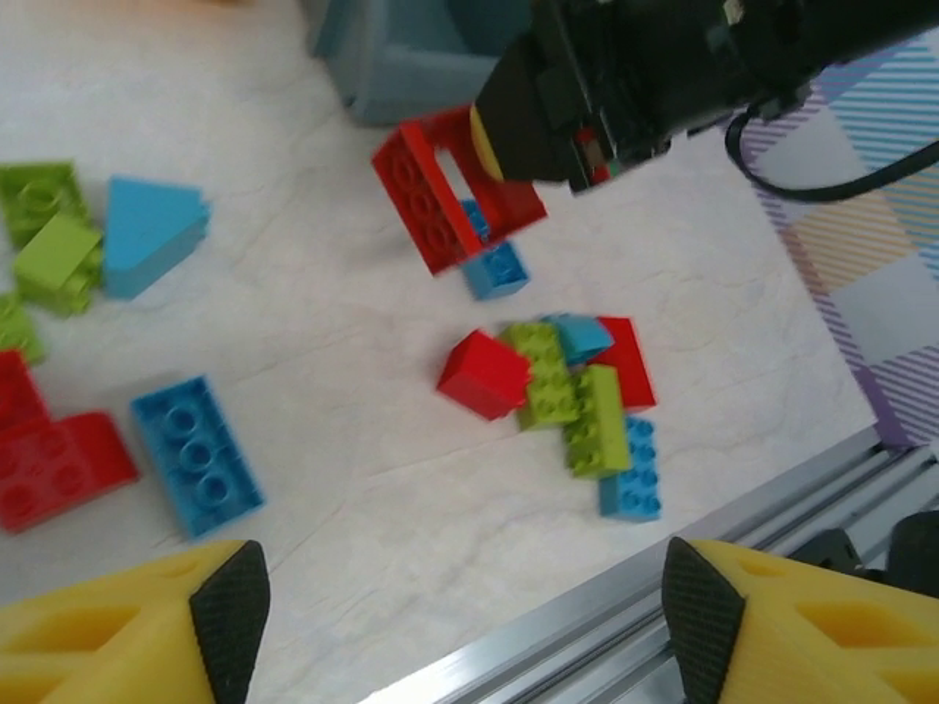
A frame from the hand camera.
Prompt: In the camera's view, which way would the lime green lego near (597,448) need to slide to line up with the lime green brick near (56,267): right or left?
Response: left

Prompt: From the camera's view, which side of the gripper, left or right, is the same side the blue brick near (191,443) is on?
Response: left

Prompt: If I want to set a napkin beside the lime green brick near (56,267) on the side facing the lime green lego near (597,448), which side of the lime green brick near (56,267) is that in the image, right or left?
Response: right

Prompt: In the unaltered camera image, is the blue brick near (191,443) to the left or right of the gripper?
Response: left

